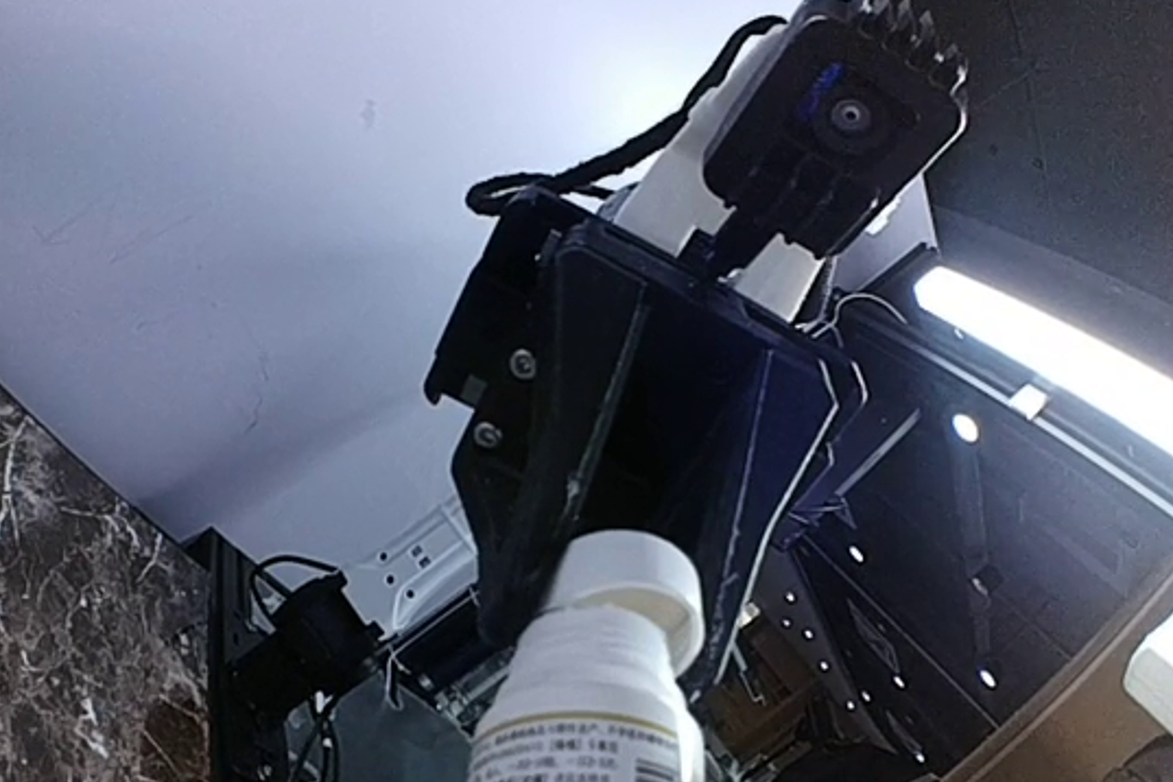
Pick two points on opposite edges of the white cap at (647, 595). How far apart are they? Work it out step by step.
True size ≈ 2.5 cm
Edges: (563, 555), (703, 622)
Apparent size = sqrt((703 - 563)^2 + (622 - 555)^2) = 155 px
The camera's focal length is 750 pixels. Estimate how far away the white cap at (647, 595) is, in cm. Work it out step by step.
Distance from the camera = focal length * true size / apparent size = 750 * 2.5 / 155 = 12.1 cm
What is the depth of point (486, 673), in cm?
98.2
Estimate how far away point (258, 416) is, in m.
0.699
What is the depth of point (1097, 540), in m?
3.144
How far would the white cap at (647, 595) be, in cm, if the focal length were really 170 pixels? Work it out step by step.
Distance from the camera = focal length * true size / apparent size = 170 * 2.5 / 155 = 2.7 cm
